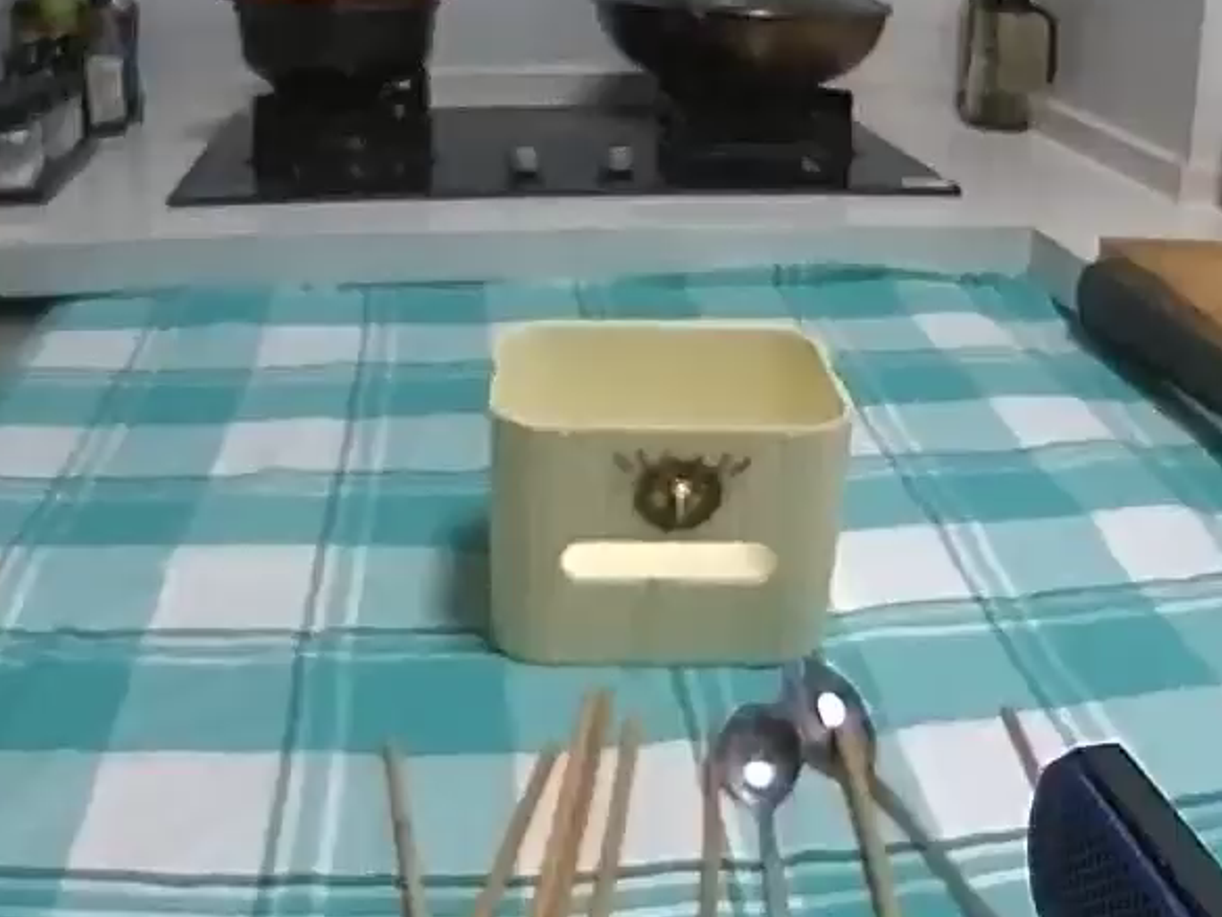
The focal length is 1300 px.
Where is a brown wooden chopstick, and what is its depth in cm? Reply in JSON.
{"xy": [624, 752], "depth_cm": 52.8}
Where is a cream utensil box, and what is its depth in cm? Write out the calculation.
Location: (660, 459)
Edge pixels: (492, 491), (842, 491)
Size in the image = 842 - 492 = 350 px
Real size: about 15.4 cm
Distance = focal length * real size / size in the image = 1300 * 15.4 / 350 = 57.2 cm
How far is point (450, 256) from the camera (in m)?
1.078
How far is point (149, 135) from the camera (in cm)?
146.0
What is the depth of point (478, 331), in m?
0.995
